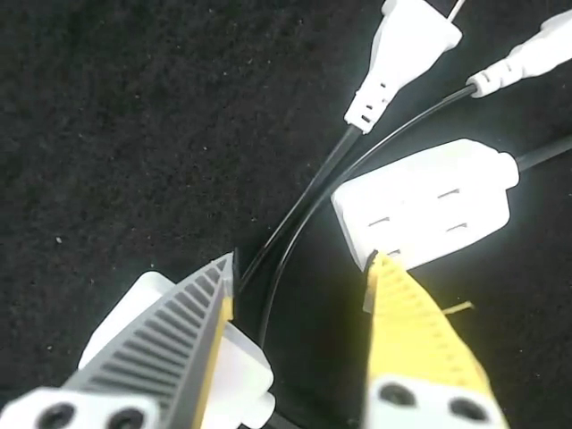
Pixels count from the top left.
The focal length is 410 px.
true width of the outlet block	3.2 centimeters
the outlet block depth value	11.9 centimeters
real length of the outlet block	5.9 centimeters
